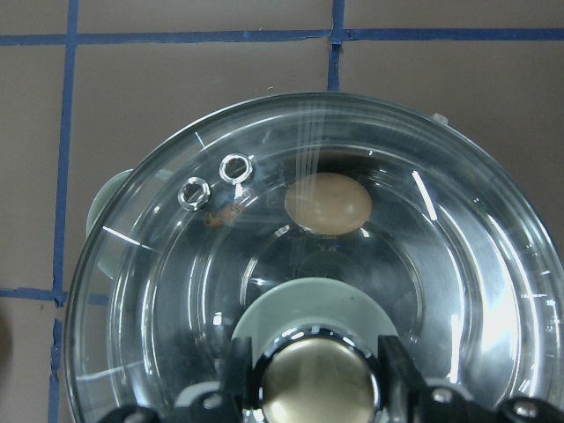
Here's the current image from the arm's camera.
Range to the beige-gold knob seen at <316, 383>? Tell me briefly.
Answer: Roughly 0.136 metres.
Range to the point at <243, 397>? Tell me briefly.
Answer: Roughly 0.119 metres.
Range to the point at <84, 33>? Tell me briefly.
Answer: Roughly 0.375 metres.
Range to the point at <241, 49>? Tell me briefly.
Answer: Roughly 0.355 metres.
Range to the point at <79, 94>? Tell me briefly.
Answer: Roughly 0.374 metres.
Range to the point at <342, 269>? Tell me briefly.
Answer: Roughly 0.301 metres.
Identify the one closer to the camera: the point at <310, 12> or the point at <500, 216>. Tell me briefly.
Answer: The point at <500, 216>.
